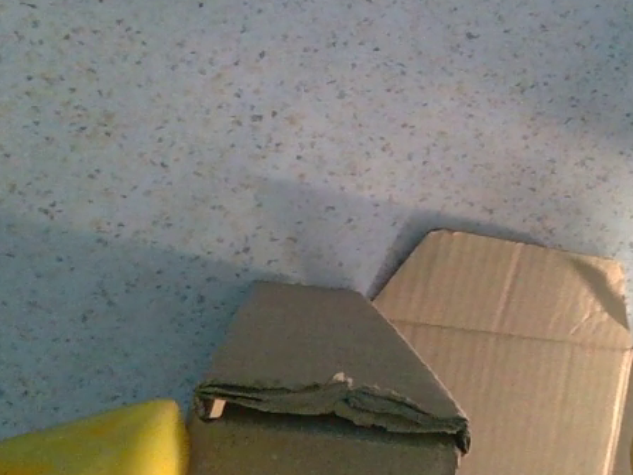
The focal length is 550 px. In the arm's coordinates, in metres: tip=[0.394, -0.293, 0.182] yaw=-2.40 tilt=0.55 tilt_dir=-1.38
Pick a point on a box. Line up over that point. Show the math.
Box: pixel (324, 467)
Going straight down, the gripper lands at: (388, 414)
Gap right in the picture ≈ -0.012 m
Gap up in the picture ≈ -0.008 m
Picture right, in the arm's axes = (cos(yaw), sin(yaw)) = (cos(-2.40), sin(-2.40)) = (-0.737, -0.675)
Picture up, in the arm's axes = (-sin(yaw), cos(yaw)) = (0.675, -0.737)
Move = gap right × picture right + gap up × picture up = -0.012 × (-0.737, -0.675) + (-0.008) × (0.675, -0.737) = (0.003, 0.014) m
Goal = tip + move = (0.394, -0.293) + (0.003, 0.014) = (0.397, -0.279) m
Length of the move = √(0.003² + 0.014²) = 0.014 m
Lined up before the move (within 0.02 m)? 0.014 < 0.02, so yes
